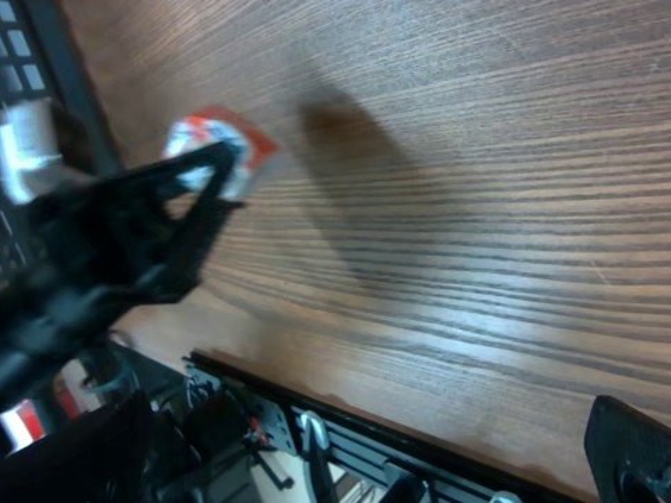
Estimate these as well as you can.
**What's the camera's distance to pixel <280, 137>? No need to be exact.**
About 353 mm.

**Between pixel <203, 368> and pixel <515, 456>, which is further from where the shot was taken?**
Pixel <203, 368>.

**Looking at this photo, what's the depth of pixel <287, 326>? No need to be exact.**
About 454 mm.

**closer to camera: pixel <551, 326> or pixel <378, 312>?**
Pixel <551, 326>.

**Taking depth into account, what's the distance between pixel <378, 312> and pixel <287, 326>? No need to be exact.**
About 134 mm.

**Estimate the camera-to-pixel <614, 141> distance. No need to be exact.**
About 192 mm.

